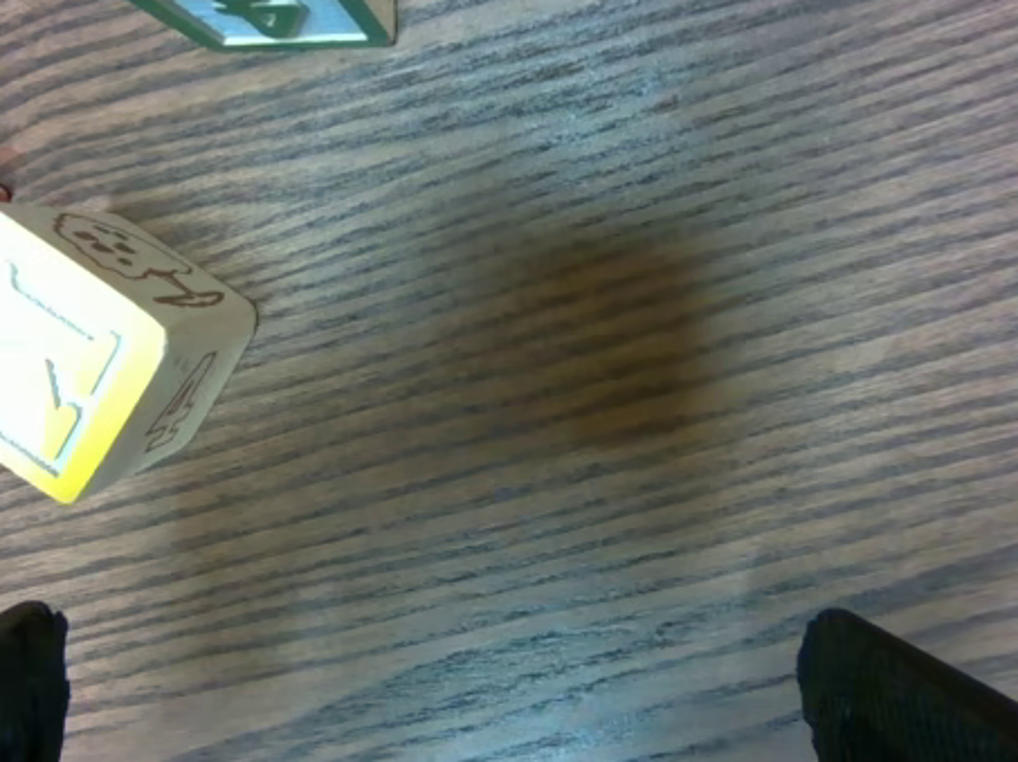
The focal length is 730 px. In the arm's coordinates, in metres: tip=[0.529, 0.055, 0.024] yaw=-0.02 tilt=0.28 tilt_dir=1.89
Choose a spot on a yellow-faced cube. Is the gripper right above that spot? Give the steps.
Yellow-faced cube: at (82, 336)
Going straight down, the gripper lands at: (468, 556)
Error right in the picture ≈ -0.047 m
Error up in the picture ≈ 0.039 m
Picture right, in the arm's axes = (cos(yaw), sin(yaw)) = (cos(-0.02), sin(-0.02)) = (1.000, -0.020)
Picture up, in the arm's axes = (-sin(yaw), cos(yaw)) = (0.020, 1.000)
Move = error right * picture right + error up * picture up = -0.047 * (1.000, -0.020) + 0.039 * (0.020, 1.000) = (-0.046, 0.040) m
Target = tip + move = (0.529, 0.055) + (-0.046, 0.040) = (0.483, 0.095) m
Distance to move = sqrt((-0.046)^2 + 0.040^2) = 0.061 m
Lined up (within 0.02 m)? 0.061 >= 0.02, so no
